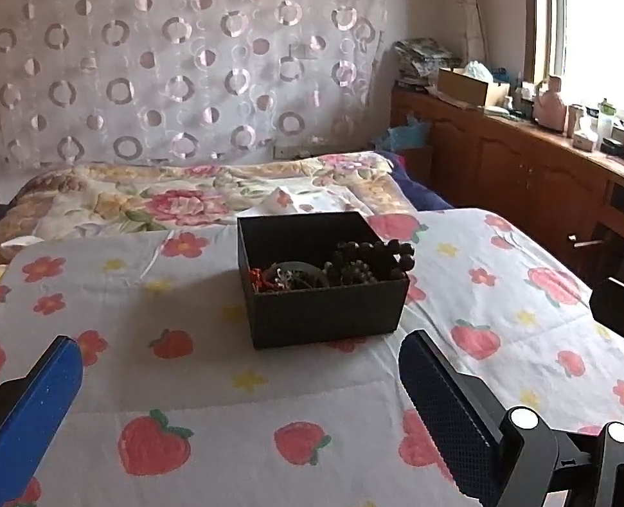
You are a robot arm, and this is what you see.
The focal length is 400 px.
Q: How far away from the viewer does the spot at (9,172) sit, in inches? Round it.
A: 68
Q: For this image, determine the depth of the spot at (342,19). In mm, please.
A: 1958
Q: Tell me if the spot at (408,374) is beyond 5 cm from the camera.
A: yes
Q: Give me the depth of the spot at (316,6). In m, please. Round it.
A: 1.88
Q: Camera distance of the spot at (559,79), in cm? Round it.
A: 137
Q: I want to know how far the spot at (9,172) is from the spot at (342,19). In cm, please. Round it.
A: 212
